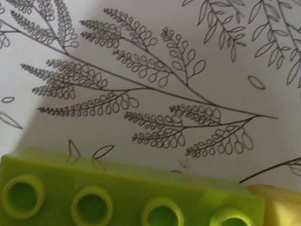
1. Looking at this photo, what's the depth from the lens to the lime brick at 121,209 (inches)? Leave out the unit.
3.0
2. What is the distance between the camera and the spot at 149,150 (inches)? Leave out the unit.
3.8
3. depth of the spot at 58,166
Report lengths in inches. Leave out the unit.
3.0
